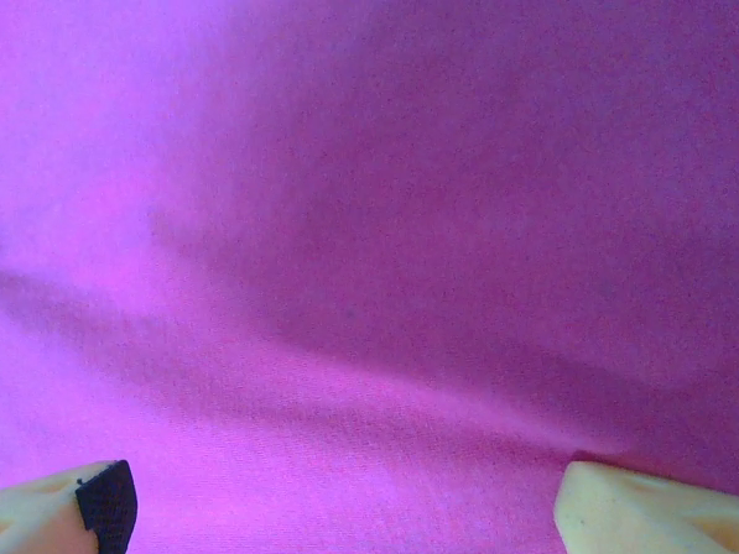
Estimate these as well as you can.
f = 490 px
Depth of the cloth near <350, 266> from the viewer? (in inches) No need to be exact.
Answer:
The camera is 4 in from the cloth near <350, 266>.
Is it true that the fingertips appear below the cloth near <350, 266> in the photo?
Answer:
Yes.
